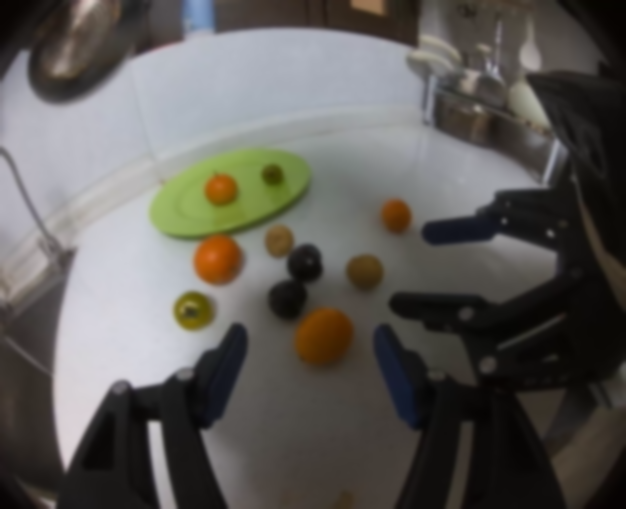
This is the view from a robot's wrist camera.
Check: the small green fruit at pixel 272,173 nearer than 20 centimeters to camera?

no

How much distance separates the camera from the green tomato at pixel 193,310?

around 15.1 centimeters

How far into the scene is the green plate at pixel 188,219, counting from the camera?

around 24.7 centimeters

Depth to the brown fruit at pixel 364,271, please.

around 17.1 centimeters

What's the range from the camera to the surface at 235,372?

around 9.0 centimeters

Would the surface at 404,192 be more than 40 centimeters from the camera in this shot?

no

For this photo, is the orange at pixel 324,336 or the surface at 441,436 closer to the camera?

the surface at 441,436

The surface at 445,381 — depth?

around 6.5 centimeters

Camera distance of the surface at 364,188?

around 29.3 centimeters

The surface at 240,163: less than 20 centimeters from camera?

no

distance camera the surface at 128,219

around 28.8 centimeters

